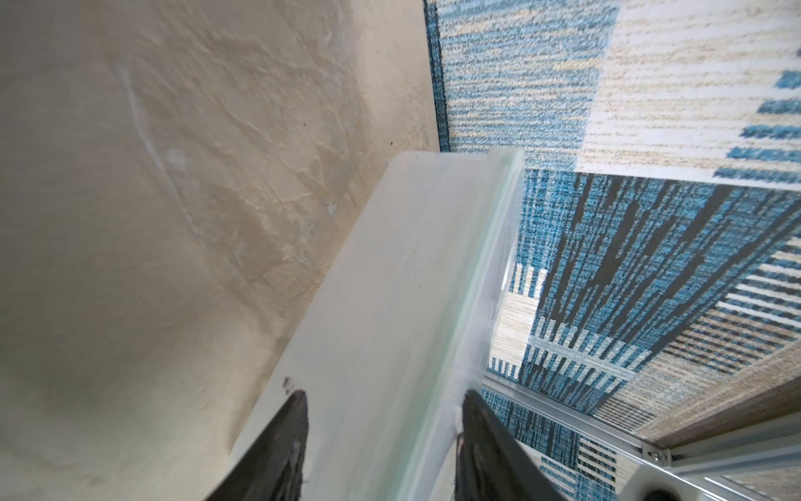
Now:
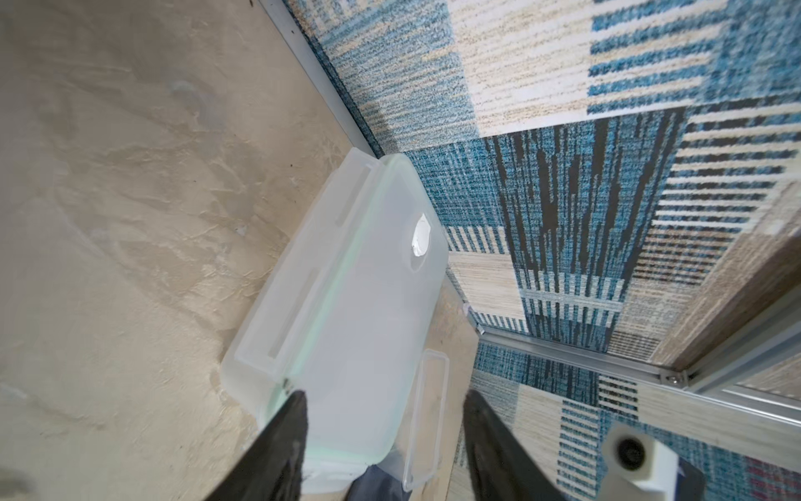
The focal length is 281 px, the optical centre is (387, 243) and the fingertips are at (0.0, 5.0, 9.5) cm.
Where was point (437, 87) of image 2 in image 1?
[553, 103]
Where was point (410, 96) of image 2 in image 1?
[516, 105]
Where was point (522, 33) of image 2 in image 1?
[691, 67]
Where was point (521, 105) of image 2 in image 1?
[642, 147]
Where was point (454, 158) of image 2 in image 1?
[531, 186]
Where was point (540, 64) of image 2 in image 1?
[691, 108]
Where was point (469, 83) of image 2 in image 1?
[594, 108]
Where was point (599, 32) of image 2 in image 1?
[781, 90]
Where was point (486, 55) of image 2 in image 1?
[632, 82]
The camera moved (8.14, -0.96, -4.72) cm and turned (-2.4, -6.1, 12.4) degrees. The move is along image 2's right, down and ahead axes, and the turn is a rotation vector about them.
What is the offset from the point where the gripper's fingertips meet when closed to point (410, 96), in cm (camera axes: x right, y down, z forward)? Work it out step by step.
In image 1: (516, 105)
Lens distortion: small
Without the rotation = (516, 105) rotated by (2.4, 6.1, -12.4) degrees = (520, 52)
Parallax in x = 520 - 410 = 110 px
Pixels from centre = 520 - 387 = 133 px
Depth = (focal length * move right - pixels from centre * move ahead) / parallax = (281 * 8.14 - 133 * (-4.72)) / 110 = (2287.34 - (-627.76)) / 110 = 2915.1 / 110 = 26.5 cm
Right of the camera ≈ 2.2 cm
Down from the camera ≈ -13.0 cm
Offset = (right, down, depth) - fingertips = (2.2, -13.0, 26.5) - (0.0, 5.0, 9.5) = (2.2, -18.0, 17.0) cm
Would the fingertips close on that exact spot? no
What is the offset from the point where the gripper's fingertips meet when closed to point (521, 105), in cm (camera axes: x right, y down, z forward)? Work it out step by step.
In image 1: (642, 147)
Lens distortion: small
Without the rotation = (642, 147) rotated by (2.4, 6.1, -12.4) degrees = (676, 59)
Parallax in x = 676 - 521 = 155 px
Pixels from centre = 676 - 387 = 289 px
Depth = (focal length * move right - pixels from centre * move ahead) / parallax = (281 * 8.14 - 289 * (-4.72)) / 155 = (2287.34 - (-1364.08)) / 155 = 3651.42 / 155 = 23.6 cm
Right of the camera ≈ 11.3 cm
Down from the camera ≈ -10.9 cm
Offset = (right, down, depth) - fingertips = (11.3, -10.9, 23.6) - (0.0, 5.0, 9.5) = (11.3, -15.9, 14.1) cm
Would the fingertips close on that exact spot? no
